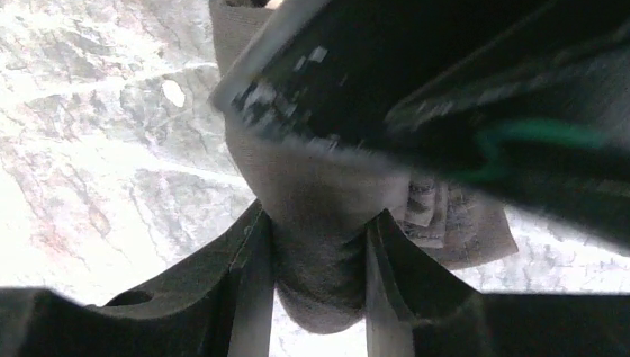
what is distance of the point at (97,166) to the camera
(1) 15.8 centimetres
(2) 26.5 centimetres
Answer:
(1)
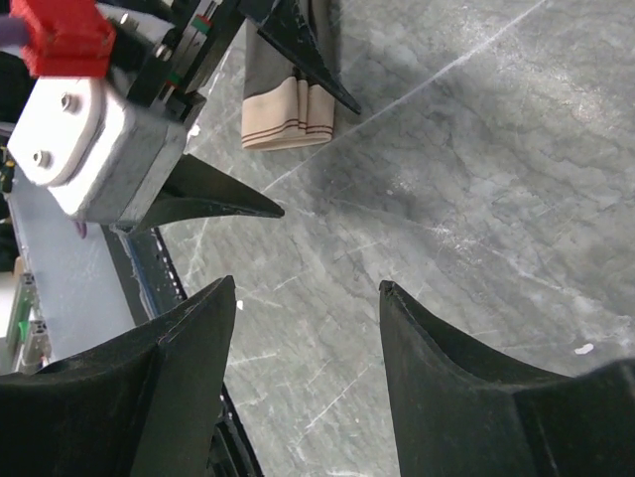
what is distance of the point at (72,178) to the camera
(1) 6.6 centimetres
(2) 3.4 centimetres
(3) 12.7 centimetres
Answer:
(3)
